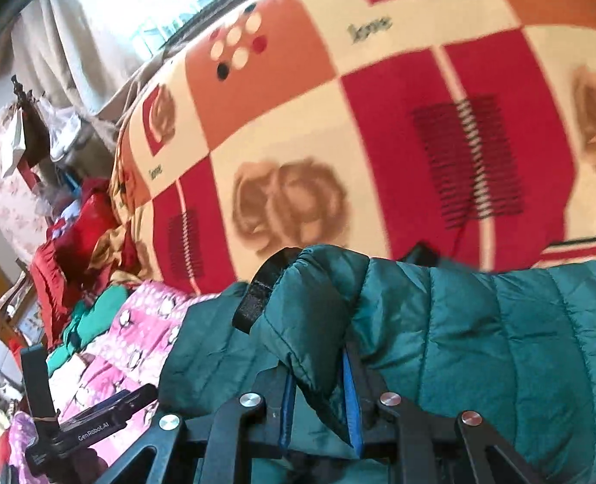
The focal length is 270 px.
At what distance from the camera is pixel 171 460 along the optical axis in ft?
0.144

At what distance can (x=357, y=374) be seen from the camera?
80mm

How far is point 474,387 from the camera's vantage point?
10.2 centimetres

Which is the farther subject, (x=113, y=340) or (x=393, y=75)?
(x=113, y=340)

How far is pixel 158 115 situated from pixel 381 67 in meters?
0.455

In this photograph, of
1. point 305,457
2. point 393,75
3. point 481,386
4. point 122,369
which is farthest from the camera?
point 122,369

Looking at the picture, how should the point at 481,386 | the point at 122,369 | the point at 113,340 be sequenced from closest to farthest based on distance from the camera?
the point at 481,386 → the point at 122,369 → the point at 113,340

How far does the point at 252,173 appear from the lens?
1.288 feet

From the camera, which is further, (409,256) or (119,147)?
(119,147)

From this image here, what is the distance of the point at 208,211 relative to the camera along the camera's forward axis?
1.554 ft

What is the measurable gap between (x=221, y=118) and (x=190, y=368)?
37.6 centimetres

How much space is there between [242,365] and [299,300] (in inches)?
7.10

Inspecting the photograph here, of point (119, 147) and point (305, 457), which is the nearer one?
point (305, 457)

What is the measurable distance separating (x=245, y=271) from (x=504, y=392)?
1.297 ft

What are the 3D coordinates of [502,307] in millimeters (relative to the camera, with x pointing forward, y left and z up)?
(130, -131, -37)

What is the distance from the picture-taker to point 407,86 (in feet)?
0.833

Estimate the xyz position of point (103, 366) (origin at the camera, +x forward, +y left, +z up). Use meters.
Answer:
(0.421, 0.433, -0.250)

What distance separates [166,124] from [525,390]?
648 millimetres

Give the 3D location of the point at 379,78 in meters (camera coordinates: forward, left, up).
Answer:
(0.267, -0.093, 0.201)

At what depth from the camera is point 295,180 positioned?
35.7 centimetres

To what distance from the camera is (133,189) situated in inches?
24.18

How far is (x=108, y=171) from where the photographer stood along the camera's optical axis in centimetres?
89.8

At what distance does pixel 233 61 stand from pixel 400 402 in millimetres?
471
